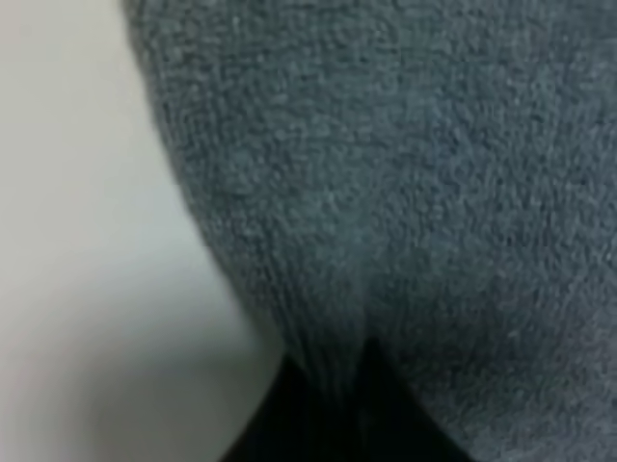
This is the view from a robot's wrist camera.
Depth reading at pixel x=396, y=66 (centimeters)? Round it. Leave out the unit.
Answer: 10
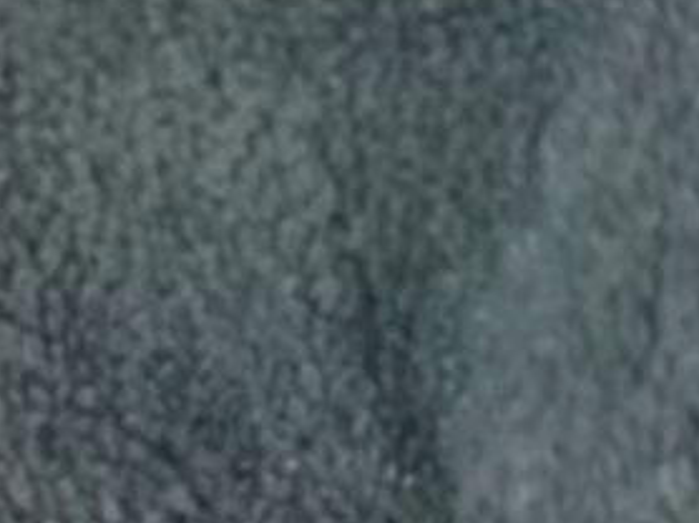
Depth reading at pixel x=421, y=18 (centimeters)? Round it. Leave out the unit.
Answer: 11
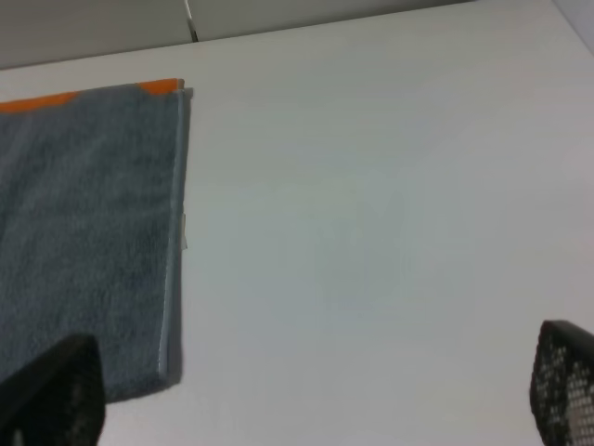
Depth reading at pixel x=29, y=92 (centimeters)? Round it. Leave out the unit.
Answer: 62
